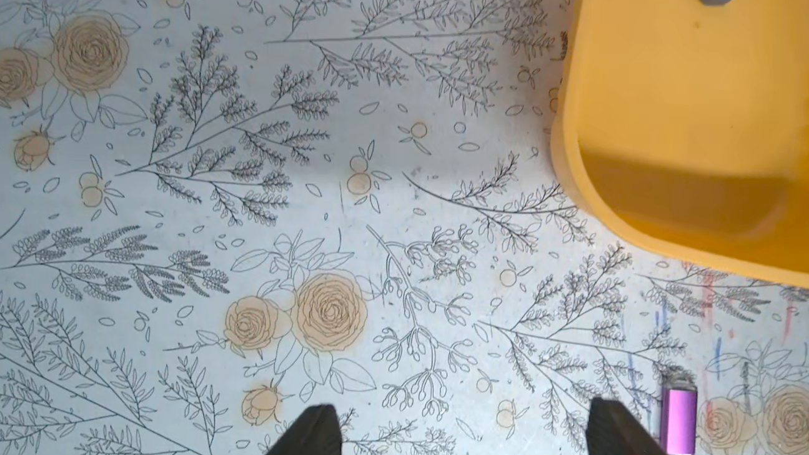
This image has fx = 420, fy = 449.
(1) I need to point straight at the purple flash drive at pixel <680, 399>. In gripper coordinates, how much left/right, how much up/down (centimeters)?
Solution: right 11.9 centimeters and down 11.0 centimeters
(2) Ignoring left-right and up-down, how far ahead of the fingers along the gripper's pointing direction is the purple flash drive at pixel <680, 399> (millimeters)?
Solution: around 88 millimeters
